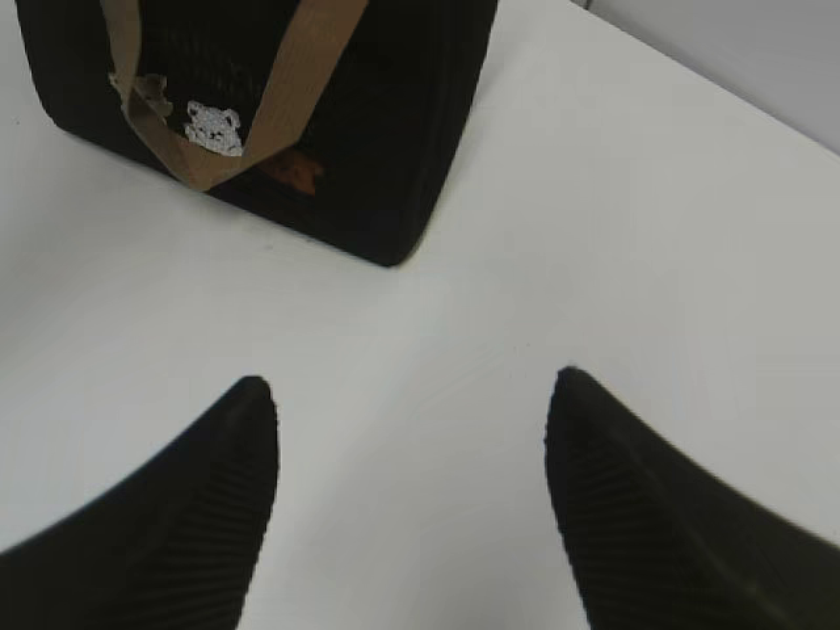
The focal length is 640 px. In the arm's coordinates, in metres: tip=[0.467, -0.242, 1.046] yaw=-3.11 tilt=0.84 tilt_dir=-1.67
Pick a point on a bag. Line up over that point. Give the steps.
Bag: pixel (316, 112)
Going straight down, the gripper lands at: (339, 523)
Offset right in the image ≈ -0.025 m
Offset up in the image ≈ 0.194 m
Image right, in the arm's axes = (cos(yaw), sin(yaw)) = (cos(-3.11), sin(-3.11)) = (-1.000, -0.032)
Image up, in the arm's axes = (-sin(yaw), cos(yaw)) = (0.032, -1.000)
Move = offset right · image right + offset up · image up = -0.025 · (-1.000, -0.032) + 0.194 · (0.032, -1.000) = (0.031, -0.193) m
Goal = tip + move = (0.467, -0.242) + (0.031, -0.193) = (0.498, -0.435) m
Length of the move = √(0.031² + (-0.193)²) = 0.195 m
Lined up to begin with (within 0.02 m)? 0.195 ≥ 0.02, so no
